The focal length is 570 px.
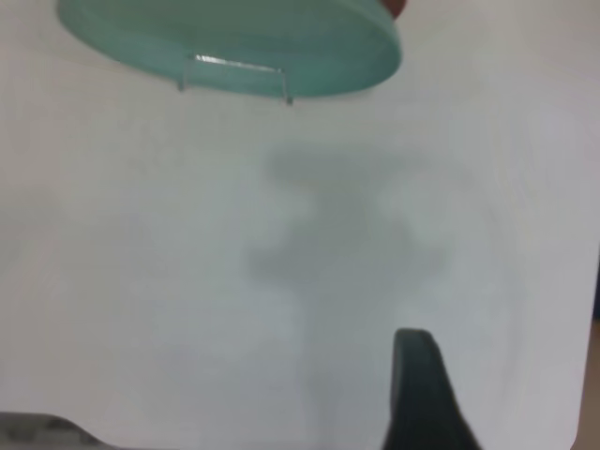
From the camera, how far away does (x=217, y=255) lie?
46.6 centimetres

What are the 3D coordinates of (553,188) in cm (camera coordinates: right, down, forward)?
(22.0, -3.5, 49.0)

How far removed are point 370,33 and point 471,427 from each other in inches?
13.30

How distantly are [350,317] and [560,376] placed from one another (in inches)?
7.60

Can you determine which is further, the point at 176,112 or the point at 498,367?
the point at 498,367

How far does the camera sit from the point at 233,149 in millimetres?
461

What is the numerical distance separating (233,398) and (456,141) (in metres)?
0.283

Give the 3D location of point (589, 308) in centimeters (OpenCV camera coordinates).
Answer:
(25.5, 6.9, 50.0)

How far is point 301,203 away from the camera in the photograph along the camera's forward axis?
470 millimetres

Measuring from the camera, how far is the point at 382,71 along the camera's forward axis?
0.405 m

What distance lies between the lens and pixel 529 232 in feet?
1.610

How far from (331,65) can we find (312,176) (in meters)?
0.094

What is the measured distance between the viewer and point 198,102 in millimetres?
456

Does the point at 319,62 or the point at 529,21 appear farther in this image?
the point at 529,21

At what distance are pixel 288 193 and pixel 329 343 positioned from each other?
131 millimetres

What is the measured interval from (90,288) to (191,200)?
0.350 feet

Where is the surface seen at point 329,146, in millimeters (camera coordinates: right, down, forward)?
(28, -68, 469)

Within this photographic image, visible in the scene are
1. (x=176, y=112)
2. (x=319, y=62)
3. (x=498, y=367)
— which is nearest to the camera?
(x=319, y=62)

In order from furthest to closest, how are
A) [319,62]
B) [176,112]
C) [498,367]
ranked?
[498,367], [176,112], [319,62]

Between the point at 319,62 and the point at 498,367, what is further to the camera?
the point at 498,367

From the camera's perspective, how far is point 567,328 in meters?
0.499

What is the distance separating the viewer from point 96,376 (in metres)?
0.462

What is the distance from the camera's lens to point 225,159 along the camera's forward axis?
0.461 m
